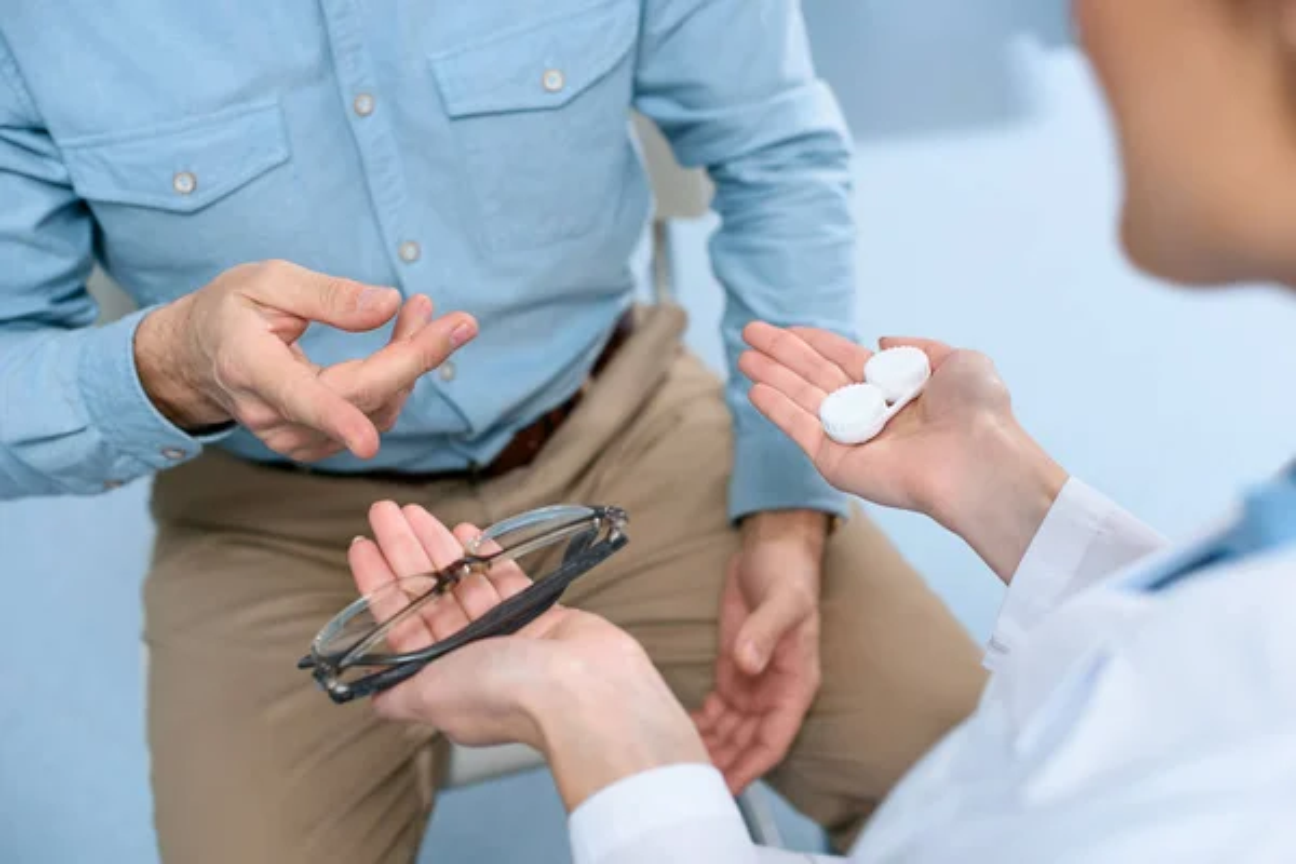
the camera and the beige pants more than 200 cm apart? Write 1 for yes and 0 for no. 0
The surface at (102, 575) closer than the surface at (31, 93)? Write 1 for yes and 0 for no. 0
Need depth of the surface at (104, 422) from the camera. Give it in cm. Approximately 95.4 cm
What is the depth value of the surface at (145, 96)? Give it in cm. Approximately 96.7 cm
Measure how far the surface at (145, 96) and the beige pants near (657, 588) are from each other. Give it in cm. Approximately 37.3 cm
